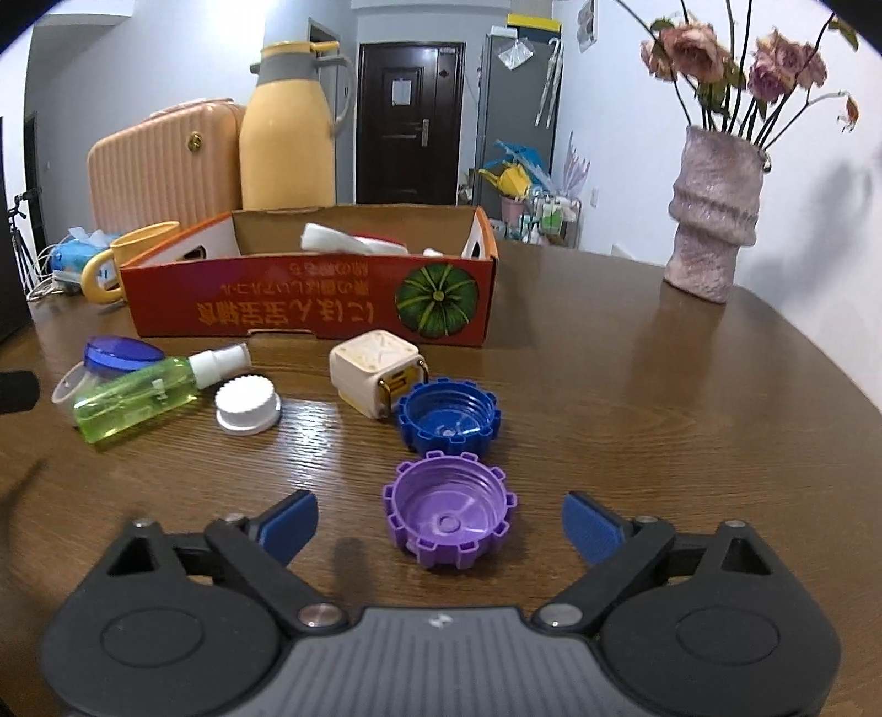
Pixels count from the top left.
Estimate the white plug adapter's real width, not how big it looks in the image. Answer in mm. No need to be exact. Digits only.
51

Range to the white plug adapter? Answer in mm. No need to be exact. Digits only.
219

